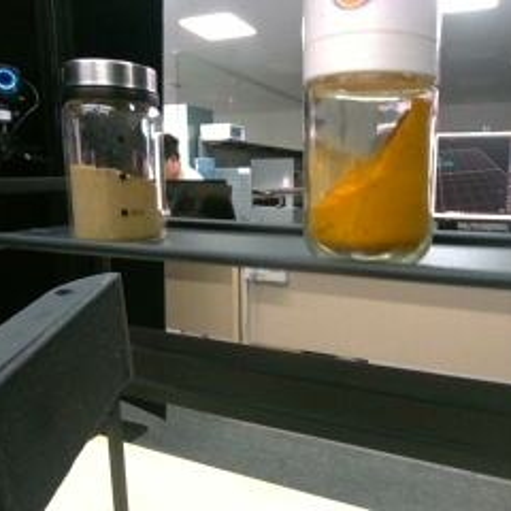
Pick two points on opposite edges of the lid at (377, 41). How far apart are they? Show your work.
Real span ≈ 5.4 cm
Opposite edges: (305, 41), (439, 41)
Apparent span = 439 - 305 = 134 px
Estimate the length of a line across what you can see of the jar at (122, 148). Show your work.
Real span ≈ 5.2 cm
Opposite edges: (65, 152), (159, 147)
Apparent span = √((159 - 65)² + (152 - 147)²) = 94 px
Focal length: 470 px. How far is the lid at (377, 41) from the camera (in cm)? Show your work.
Distance from the camera = focal length × real span / apparent span = 470 × 5.4 / 134 = 18.9 cm
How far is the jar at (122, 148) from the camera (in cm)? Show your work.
Distance from the camera = focal length × real span / apparent span = 470 × 5.2 / 94 = 26.0 cm
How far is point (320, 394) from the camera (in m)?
0.30
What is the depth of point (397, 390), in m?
0.28
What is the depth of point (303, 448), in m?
1.67
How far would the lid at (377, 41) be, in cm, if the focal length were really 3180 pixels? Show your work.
Distance from the camera = focal length × real span / apparent span = 3180 × 5.4 / 134 = 128.1 cm
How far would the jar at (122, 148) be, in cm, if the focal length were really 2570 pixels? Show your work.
Distance from the camera = focal length × real span / apparent span = 2570 × 5.2 / 94 = 142.2 cm
